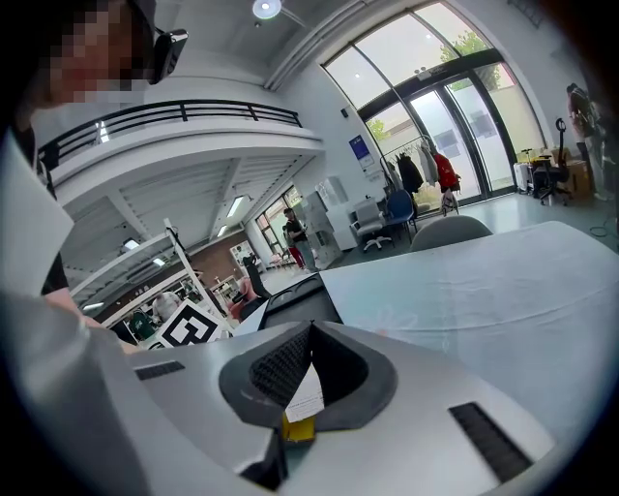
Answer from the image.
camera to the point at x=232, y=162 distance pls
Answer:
2212 mm.
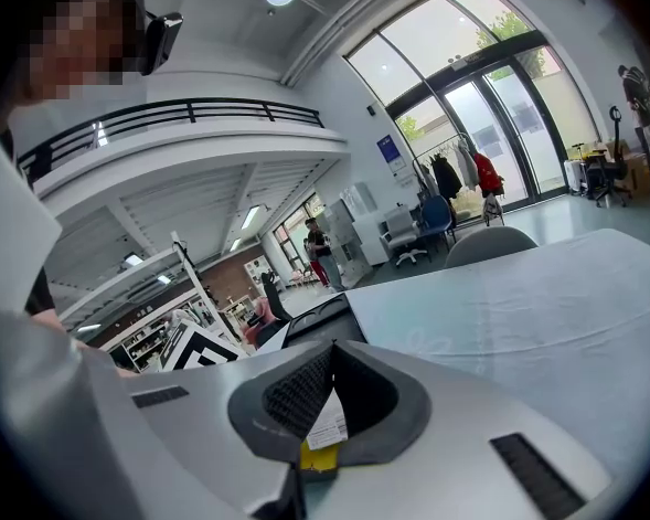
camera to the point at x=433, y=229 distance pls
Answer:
2124 mm.
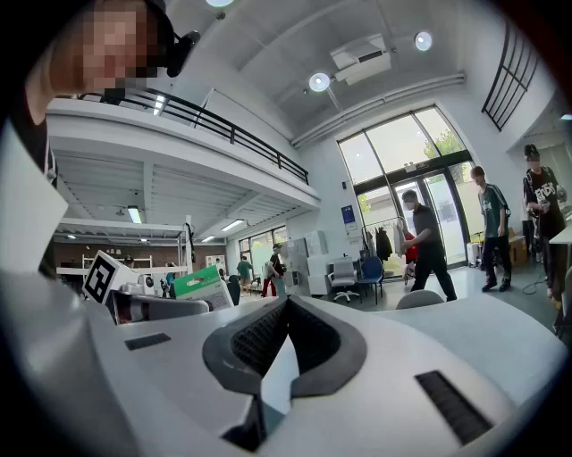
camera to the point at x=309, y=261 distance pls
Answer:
3509 mm.
